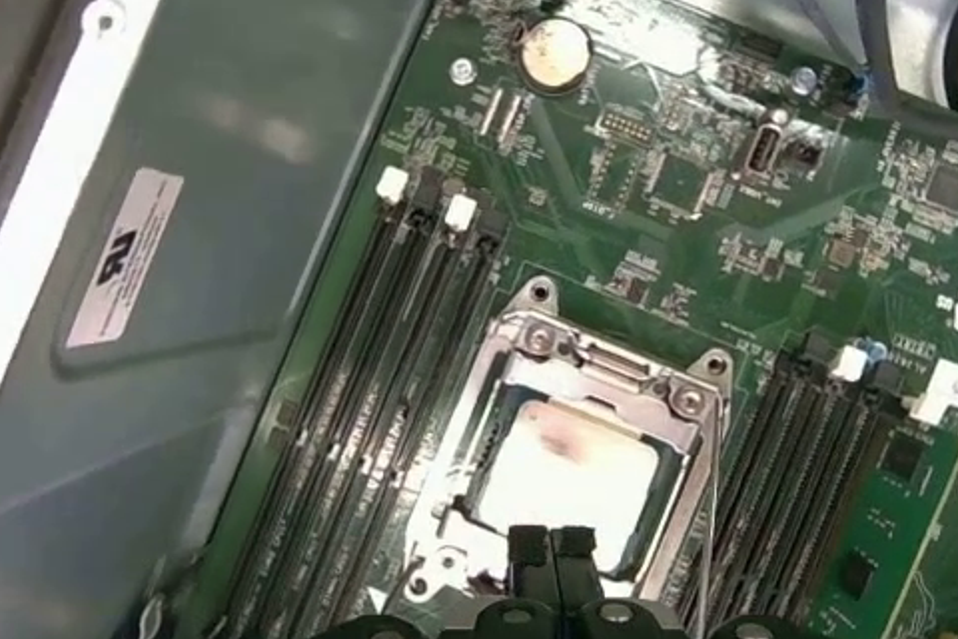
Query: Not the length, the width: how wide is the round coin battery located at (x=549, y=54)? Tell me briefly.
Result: Roughly 2.0cm.
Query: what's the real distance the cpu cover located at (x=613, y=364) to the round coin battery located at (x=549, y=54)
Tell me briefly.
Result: roughly 9.1cm
